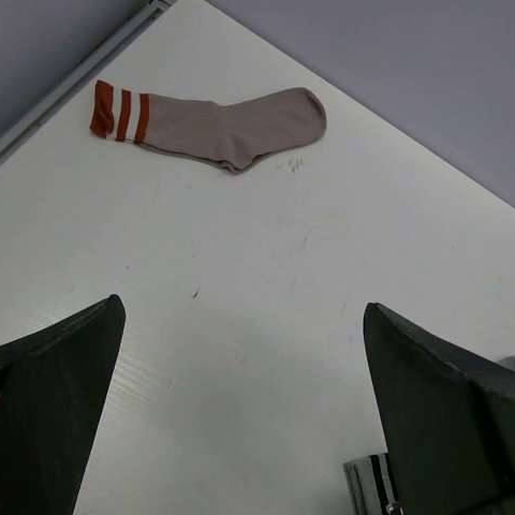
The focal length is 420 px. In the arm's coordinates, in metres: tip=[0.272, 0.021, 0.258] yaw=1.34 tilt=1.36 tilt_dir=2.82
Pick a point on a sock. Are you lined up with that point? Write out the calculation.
Sock: at (233, 136)
Where the gripper would land if lowered straight down: (145, 399)
Offset right in the picture ≈ 0.060 m
Offset up in the picture ≈ 0.296 m
Picture right, in the arm's axes = (cos(yaw), sin(yaw)) = (cos(1.34), sin(1.34)) = (0.229, 0.973)
Picture up, in the arm's axes = (-sin(yaw), cos(yaw)) = (-0.973, 0.229)
Move = offset right × picture right + offset up × picture up = 0.060 × (0.229, 0.973) + 0.296 × (-0.973, 0.229) = (-0.274, 0.126) m
Target = tip + move = (0.272, 0.021) + (-0.274, 0.126) = (-0.002, 0.147) m
Length of the move = √((-0.274)² + 0.126²) = 0.302 m
Lined up (within 0.02 m)? 0.302 ≥ 0.02, so no
